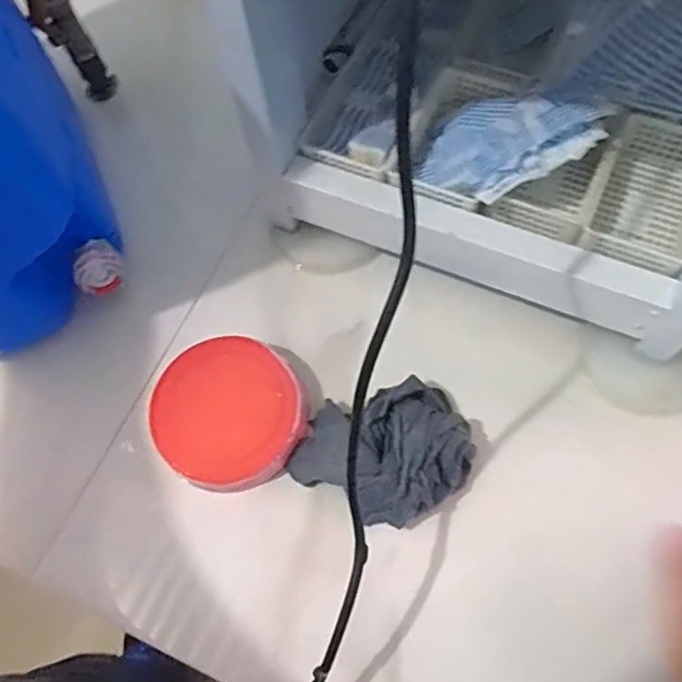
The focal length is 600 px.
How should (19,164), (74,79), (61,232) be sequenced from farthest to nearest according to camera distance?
1. (74,79)
2. (61,232)
3. (19,164)

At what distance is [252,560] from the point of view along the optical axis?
1.487ft

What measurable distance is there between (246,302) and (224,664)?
288mm

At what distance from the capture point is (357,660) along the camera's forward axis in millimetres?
420

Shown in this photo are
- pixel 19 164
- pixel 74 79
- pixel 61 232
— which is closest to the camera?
pixel 19 164

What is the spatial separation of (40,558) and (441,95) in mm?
486

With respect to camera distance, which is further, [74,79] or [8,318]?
[74,79]

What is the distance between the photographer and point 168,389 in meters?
0.482

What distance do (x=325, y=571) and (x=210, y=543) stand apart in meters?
0.091

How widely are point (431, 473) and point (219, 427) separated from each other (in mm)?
167

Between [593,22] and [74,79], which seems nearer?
[593,22]

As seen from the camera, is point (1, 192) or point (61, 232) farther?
point (61, 232)

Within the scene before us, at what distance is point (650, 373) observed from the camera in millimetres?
481

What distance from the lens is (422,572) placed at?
43.7cm

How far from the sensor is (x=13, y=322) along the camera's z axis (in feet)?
1.657

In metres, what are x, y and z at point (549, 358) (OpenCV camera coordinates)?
(0.174, 0.015, 0.496)

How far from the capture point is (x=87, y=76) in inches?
24.65

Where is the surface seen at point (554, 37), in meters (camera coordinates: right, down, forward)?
(0.183, -0.259, 0.516)

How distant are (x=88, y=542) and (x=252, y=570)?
13.1 centimetres

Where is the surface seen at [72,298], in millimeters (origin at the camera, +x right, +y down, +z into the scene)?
(-230, -36, 523)

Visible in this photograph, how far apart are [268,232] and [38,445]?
0.269 m

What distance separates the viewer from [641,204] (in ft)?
1.564

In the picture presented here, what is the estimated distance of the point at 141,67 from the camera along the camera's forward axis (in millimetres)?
655
